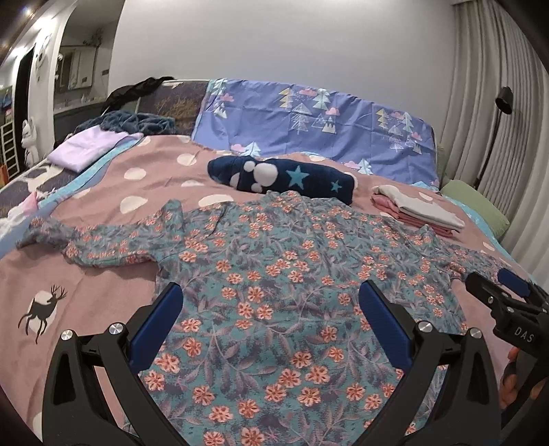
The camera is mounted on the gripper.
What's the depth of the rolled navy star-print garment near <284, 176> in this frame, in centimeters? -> 50.6
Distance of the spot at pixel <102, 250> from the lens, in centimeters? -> 26.5
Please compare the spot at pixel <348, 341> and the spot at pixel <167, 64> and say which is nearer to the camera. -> spot at pixel <348, 341>
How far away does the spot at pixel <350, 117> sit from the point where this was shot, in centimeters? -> 103.6
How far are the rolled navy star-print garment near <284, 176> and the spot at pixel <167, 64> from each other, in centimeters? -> 135.8
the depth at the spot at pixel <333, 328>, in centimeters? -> 19.9
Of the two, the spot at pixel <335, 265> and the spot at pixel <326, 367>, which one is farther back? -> spot at pixel <335, 265>
